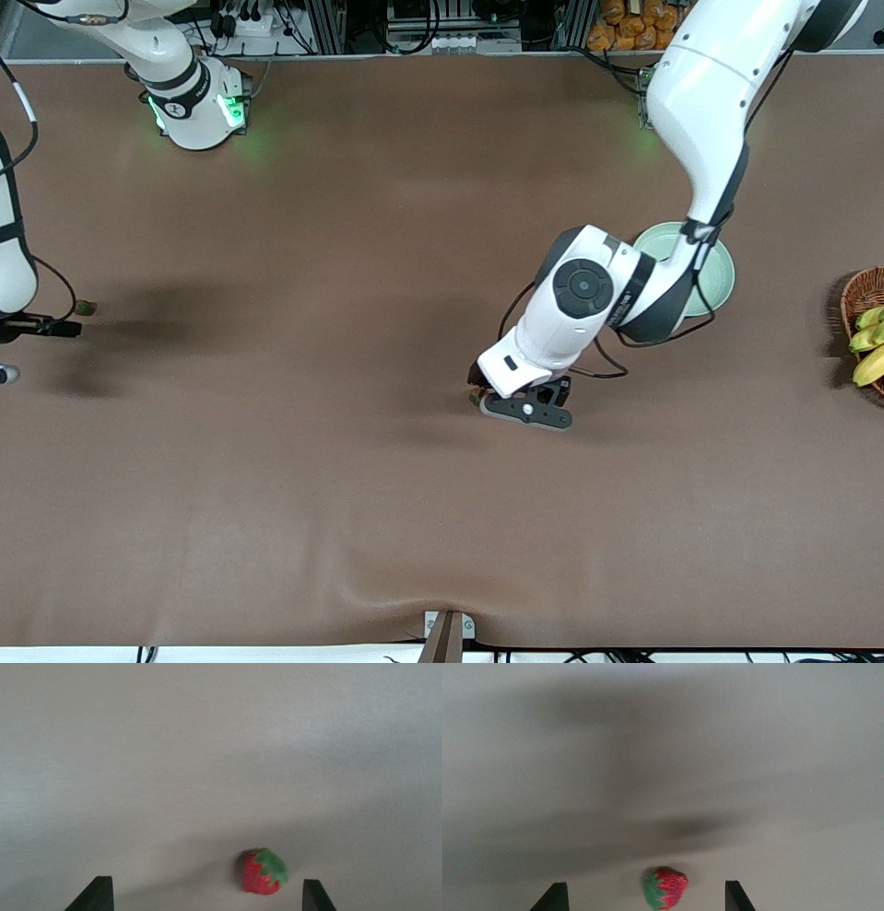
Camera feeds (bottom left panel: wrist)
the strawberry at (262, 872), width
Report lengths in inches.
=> 1.3
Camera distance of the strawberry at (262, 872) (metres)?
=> 0.218
